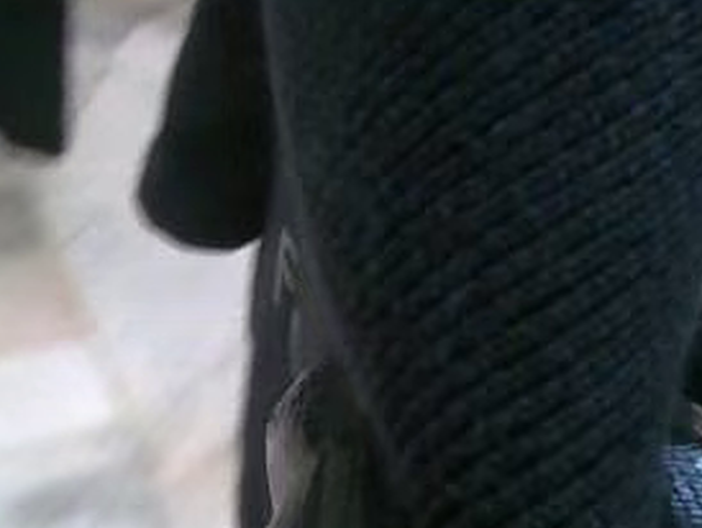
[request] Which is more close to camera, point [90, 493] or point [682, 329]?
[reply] Point [682, 329].
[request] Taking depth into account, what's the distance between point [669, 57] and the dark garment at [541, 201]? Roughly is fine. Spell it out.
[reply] One centimetre.
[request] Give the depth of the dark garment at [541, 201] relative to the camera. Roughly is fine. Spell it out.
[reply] Six centimetres.
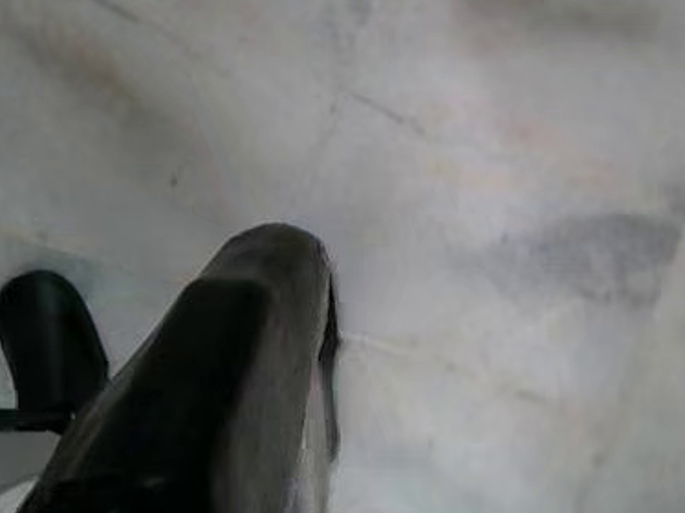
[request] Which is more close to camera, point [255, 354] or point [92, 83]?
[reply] Point [255, 354].
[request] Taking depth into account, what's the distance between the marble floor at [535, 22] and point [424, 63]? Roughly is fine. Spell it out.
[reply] Ten centimetres.
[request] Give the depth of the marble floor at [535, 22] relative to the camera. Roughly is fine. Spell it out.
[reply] Fifty-eight centimetres.
